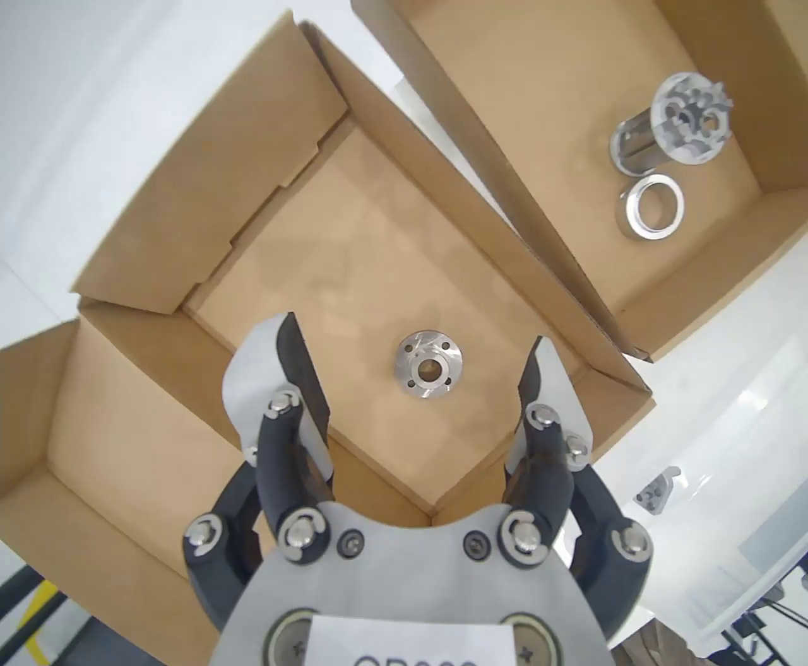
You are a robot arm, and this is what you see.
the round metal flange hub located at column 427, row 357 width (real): 0.055 meters
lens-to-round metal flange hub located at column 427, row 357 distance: 0.247 meters
